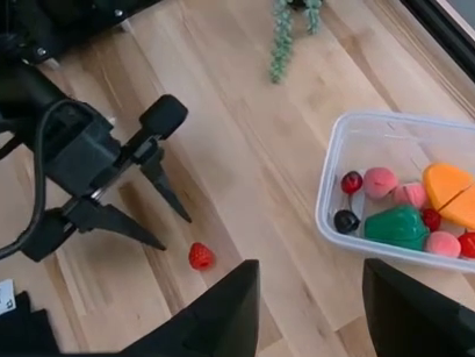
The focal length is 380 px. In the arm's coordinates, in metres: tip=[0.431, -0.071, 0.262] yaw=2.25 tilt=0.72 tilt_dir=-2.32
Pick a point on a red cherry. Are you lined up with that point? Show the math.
Red cherry: pixel (473, 242)
Where the gripper would land if lowered vertically: (326, 325)
Error right in the picture ~ 0.137 m
Error up in the picture ~ 0.072 m
Picture right, in the arm's axes = (cos(yaw), sin(yaw)) = (cos(2.25), sin(2.25)) = (-0.628, 0.778)
Picture up, in the arm's axes = (-sin(yaw), cos(yaw)) = (-0.778, -0.628)
Move = error right * picture right + error up * picture up = 0.137 * (-0.628, 0.778) + 0.072 * (-0.778, -0.628) = (-0.142, 0.061) m
New position = tip + move = (0.431, -0.071) + (-0.142, 0.061) = (0.289, -0.010) m
Length of the move = sqrt((-0.142)**2 + 0.061**2) = 0.155 m
Lined up (within 0.02 m)? 0.155 >= 0.02, so no
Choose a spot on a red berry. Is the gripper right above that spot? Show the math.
Red berry: pixel (201, 257)
Where the gripper would land if lowered vertically: (326, 325)
Error right in the picture ~ -0.120 m
Error up in the picture ~ 0.063 m
Picture right, in the arm's axes = (cos(yaw), sin(yaw)) = (cos(2.25), sin(2.25)) = (-0.628, 0.778)
Picture up, in the arm's axes = (-sin(yaw), cos(yaw)) = (-0.778, -0.628)
Move = error right * picture right + error up * picture up = -0.120 * (-0.628, 0.778) + 0.063 * (-0.778, -0.628) = (0.026, -0.133) m
New position = tip + move = (0.431, -0.071) + (0.026, -0.133) = (0.457, -0.204) m
Length of the move = sqrt(0.026**2 + (-0.133)**2) = 0.136 m
Lined up (within 0.02 m)? 0.136 >= 0.02, so no
